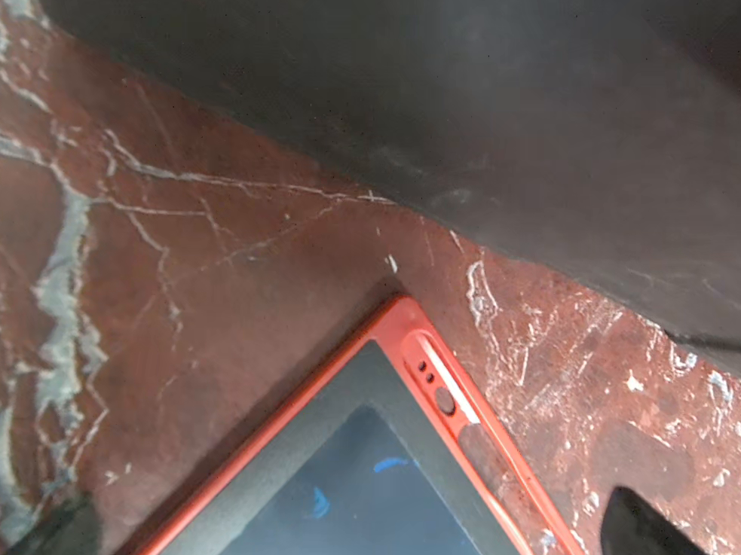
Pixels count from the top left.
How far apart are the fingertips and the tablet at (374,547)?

4.0 centimeters

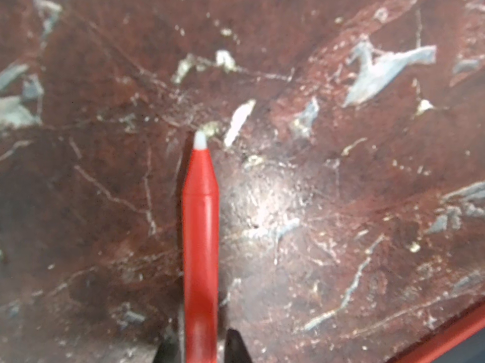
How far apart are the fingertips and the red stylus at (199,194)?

4.4 centimeters

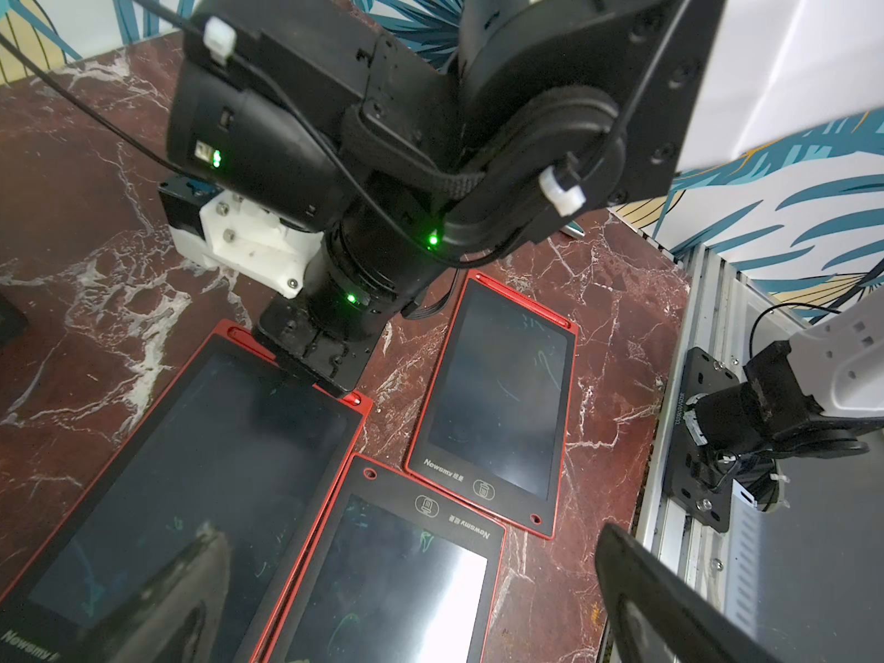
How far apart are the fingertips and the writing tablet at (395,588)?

21.6 centimeters

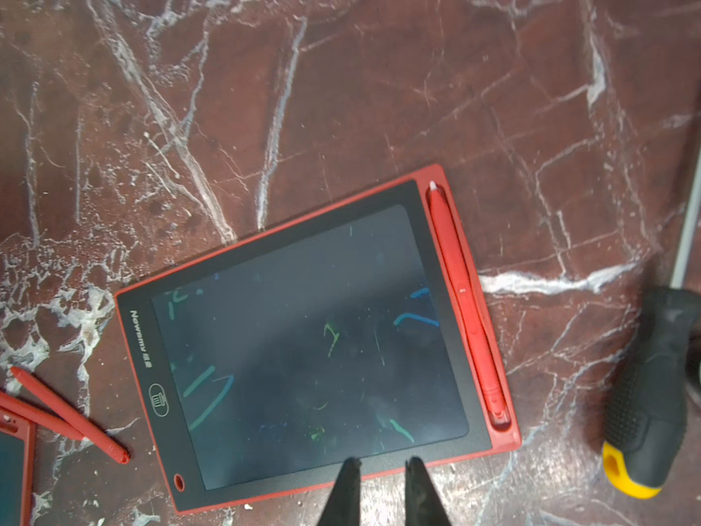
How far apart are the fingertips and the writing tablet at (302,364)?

10.8 centimeters

